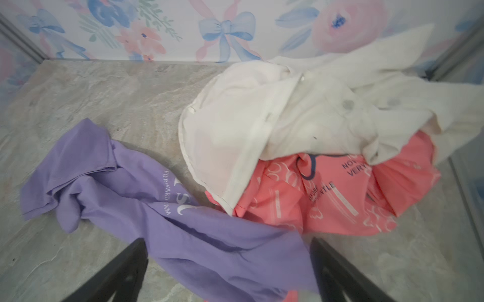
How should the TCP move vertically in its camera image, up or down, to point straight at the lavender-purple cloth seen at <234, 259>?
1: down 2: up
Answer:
1: down
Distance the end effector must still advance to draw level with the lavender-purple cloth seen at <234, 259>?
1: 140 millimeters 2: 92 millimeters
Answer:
2: 92 millimeters
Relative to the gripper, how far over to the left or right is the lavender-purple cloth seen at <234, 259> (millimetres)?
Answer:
9 millimeters right
